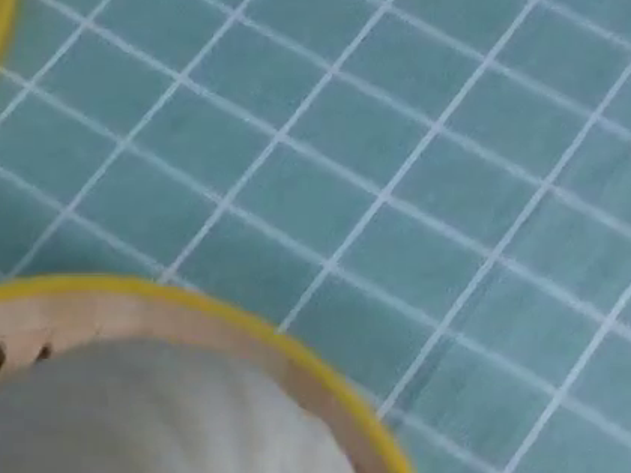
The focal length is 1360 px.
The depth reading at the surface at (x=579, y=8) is 558 mm.
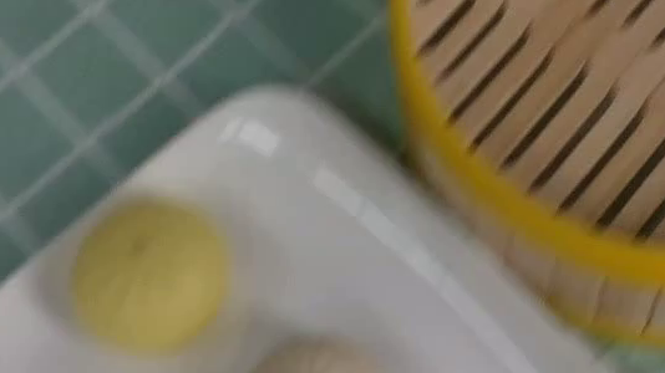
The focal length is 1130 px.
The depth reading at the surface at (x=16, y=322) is 425 mm.
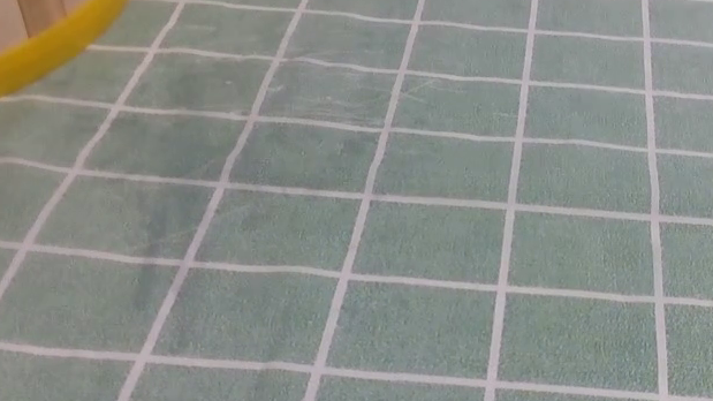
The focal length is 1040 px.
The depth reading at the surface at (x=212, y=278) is 299 mm.
